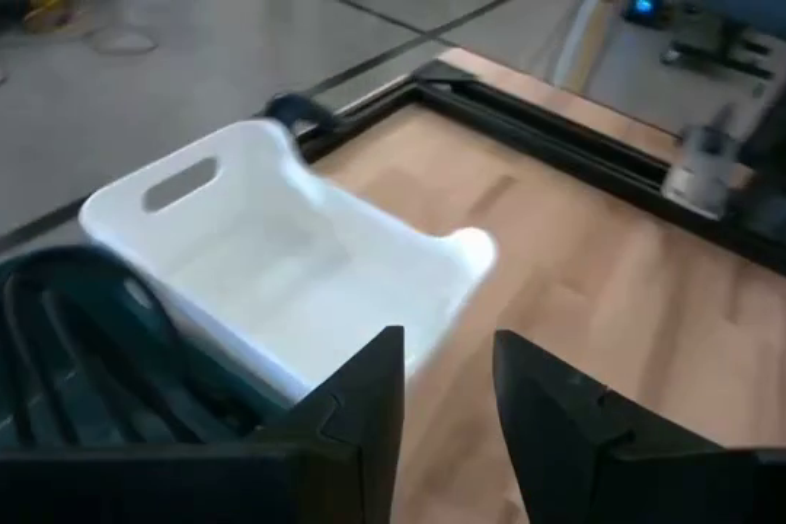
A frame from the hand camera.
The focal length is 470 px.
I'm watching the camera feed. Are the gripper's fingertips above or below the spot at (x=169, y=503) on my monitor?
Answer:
In the picture, the gripper's fingertips are above the spot at (x=169, y=503).
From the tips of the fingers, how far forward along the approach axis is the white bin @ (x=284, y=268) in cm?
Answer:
The white bin @ (x=284, y=268) is 21.7 centimetres ahead.
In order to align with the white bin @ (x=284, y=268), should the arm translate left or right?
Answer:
Pretty sure it's left.
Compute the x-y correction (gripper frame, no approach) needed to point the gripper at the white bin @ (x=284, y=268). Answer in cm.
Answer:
Move 9.8 centimetres left and 6.0 centimetres down.
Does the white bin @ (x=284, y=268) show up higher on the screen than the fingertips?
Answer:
Yes.
